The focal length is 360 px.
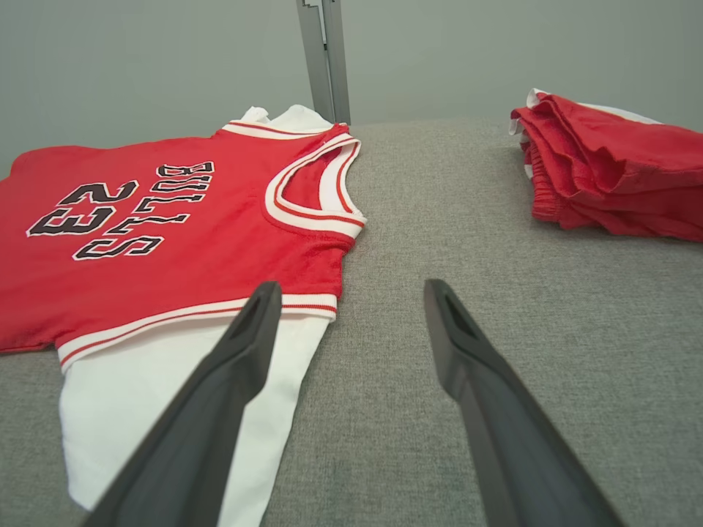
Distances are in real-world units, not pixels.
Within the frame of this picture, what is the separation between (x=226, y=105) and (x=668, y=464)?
0.773m

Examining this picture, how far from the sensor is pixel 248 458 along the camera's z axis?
0.160 m

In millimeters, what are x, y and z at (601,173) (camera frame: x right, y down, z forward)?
(148, -53, 216)

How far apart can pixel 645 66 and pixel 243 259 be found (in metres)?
0.814

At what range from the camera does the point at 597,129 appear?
0.790 ft

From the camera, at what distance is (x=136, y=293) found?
0.719 ft

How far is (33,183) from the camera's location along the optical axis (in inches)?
14.10

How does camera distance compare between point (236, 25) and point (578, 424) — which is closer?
point (578, 424)

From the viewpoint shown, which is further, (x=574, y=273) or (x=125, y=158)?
(x=125, y=158)

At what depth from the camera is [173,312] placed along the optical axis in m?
0.201

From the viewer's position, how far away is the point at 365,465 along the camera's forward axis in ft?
0.520

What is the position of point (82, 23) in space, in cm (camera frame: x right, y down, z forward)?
(-46.4, -41.6, 58.4)

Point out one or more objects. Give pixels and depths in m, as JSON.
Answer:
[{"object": "garment", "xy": [112, 241], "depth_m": 0.267}]

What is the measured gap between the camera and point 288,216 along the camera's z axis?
0.262 meters

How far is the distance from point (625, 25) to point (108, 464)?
34.72 inches

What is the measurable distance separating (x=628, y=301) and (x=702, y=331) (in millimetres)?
36

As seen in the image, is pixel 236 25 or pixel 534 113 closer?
pixel 534 113

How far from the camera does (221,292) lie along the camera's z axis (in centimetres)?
21.4
